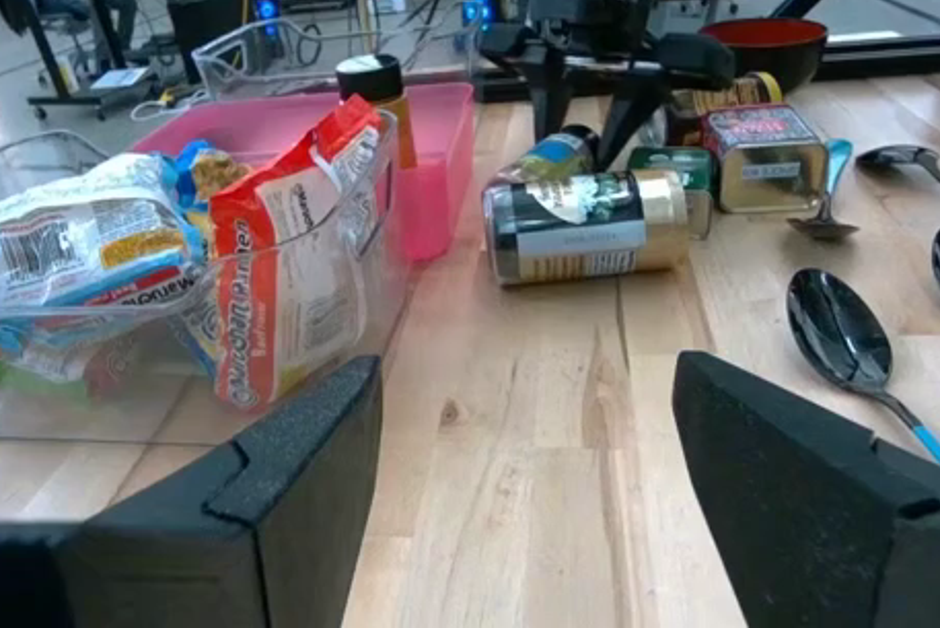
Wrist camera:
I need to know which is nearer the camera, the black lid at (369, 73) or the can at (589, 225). The can
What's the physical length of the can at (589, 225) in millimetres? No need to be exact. 112 mm
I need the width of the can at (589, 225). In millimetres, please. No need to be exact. 59 mm
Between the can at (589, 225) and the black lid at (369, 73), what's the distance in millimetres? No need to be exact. 187 mm
